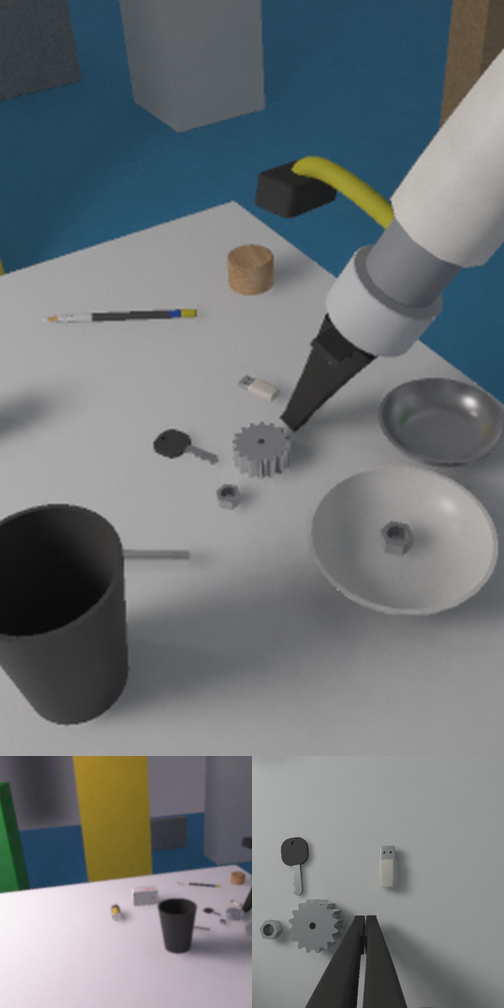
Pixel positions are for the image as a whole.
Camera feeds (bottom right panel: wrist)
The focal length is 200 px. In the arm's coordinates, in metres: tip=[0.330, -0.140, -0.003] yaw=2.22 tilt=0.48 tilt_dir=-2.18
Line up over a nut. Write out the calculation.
Nut: pixel (267, 929)
Where the gripper would land: (367, 922)
Gap right in the picture ≈ -0.095 m
Gap up in the picture ≈ -0.004 m
Picture right, in the arm's axes = (cos(yaw), sin(yaw)) = (cos(2.22), sin(2.22)) = (-0.605, 0.797)
Picture up, in the arm's axes = (-sin(yaw), cos(yaw)) = (-0.797, -0.605)
Move = gap right · picture right + gap up · picture up = -0.095 · (-0.605, 0.797) + (-0.004) · (-0.797, -0.605) = (0.061, -0.073) m
Target = tip + move = (0.330, -0.140) + (0.061, -0.073) = (0.391, -0.213) m
Length of the move = √(0.061² + (-0.073)²) = 0.095 m
Lined up before moving (within 0.02 m)? 0.095 ≥ 0.02, so no
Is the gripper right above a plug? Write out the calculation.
Plug: pixel (387, 867)
Where the gripper would land: (367, 922)
Gap right in the picture ≈ 0.020 m
Gap up in the picture ≈ 0.046 m
Picture right, in the arm's axes = (cos(yaw), sin(yaw)) = (cos(2.22), sin(2.22)) = (-0.605, 0.797)
Picture up, in the arm's axes = (-sin(yaw), cos(yaw)) = (-0.797, -0.605)
Move = gap right · picture right + gap up · picture up = 0.020 · (-0.605, 0.797) + 0.046 · (-0.797, -0.605) = (-0.049, -0.012) m
Target = tip + move = (0.330, -0.140) + (-0.049, -0.012) = (0.281, -0.152) m
Length of the move = √((-0.049)² + (-0.012)²) = 0.050 m
Lined up (within 0.02 m)? 0.050 ≥ 0.02, so no
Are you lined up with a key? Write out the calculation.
Key: pixel (295, 859)
Where the gripper would land: (367, 922)
Gap right in the picture ≈ -0.067 m
Gap up in the picture ≈ 0.059 m
Picture right, in the arm's axes = (cos(yaw), sin(yaw)) = (cos(2.22), sin(2.22)) = (-0.605, 0.797)
Picture up, in the arm's axes = (-sin(yaw), cos(yaw)) = (-0.797, -0.605)
Move = gap right · picture right + gap up · picture up = -0.067 · (-0.605, 0.797) + 0.059 · (-0.797, -0.605) = (-0.006, -0.089) m
Target = tip + move = (0.330, -0.140) + (-0.006, -0.089) = (0.324, -0.229) m
Length of the move = √((-0.006)² + (-0.089)²) = 0.089 m
Lined up (within 0.02 m)? 0.089 ≥ 0.02, so no
